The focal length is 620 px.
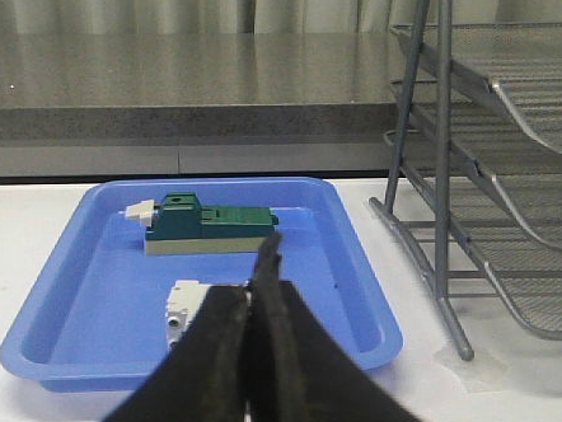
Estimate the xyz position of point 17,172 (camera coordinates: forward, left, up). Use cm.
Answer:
(71.8, 30.8, 4.5)

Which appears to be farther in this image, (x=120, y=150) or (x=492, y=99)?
(x=120, y=150)

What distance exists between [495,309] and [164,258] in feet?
0.910

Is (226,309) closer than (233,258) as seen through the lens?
Yes

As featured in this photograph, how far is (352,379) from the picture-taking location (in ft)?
0.260

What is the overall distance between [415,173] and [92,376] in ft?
1.064

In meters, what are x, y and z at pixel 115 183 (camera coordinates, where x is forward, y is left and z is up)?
(0.643, 0.172, 0.028)

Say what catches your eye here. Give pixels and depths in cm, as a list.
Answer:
- tray (71,298): 48.7 cm
- rack (555,142): 37.9 cm

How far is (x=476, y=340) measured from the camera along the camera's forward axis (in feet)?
1.529

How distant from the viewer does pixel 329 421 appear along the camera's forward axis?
0.069 meters

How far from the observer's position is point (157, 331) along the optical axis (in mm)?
460

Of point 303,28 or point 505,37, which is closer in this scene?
point 505,37

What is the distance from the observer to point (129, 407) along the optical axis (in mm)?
73

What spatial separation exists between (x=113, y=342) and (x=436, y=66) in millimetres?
322

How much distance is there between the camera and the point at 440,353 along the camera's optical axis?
0.452 metres

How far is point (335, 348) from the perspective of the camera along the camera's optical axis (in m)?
0.088

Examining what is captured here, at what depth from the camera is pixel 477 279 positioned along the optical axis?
1.766ft

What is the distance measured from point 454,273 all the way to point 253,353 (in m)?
0.435
